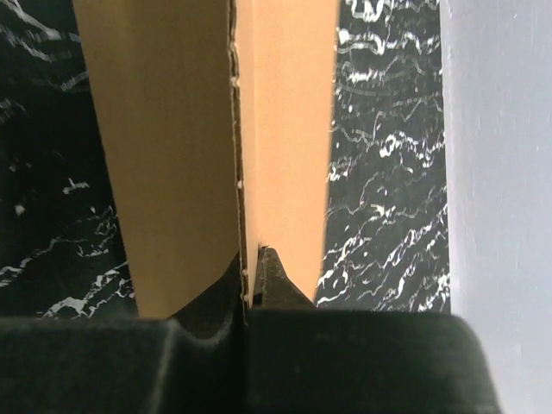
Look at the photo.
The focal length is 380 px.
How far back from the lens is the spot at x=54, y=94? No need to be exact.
Around 23 centimeters.
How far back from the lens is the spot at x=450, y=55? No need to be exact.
Around 60 centimeters.
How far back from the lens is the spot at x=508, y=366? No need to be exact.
Around 70 centimeters.
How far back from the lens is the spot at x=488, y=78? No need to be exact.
Around 58 centimeters.
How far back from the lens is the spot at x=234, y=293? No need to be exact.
Around 9 centimeters.
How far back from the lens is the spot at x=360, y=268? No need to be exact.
Around 49 centimeters.
